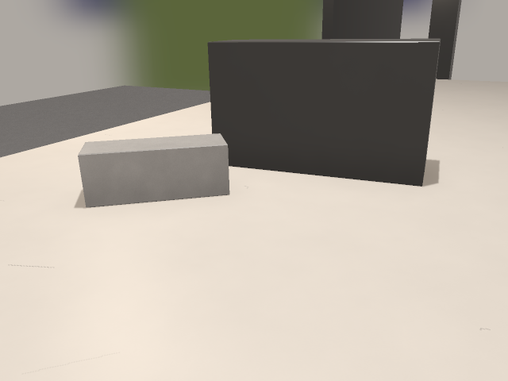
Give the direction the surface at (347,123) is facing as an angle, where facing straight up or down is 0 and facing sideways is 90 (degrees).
90 deg.
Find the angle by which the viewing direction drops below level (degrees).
20 deg.
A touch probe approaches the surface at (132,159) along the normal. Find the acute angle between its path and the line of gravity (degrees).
90 deg.
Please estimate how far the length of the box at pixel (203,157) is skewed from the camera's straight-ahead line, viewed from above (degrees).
78 deg.
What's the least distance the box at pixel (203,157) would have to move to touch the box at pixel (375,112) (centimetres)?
4 centimeters.
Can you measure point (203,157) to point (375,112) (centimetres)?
17 centimeters.
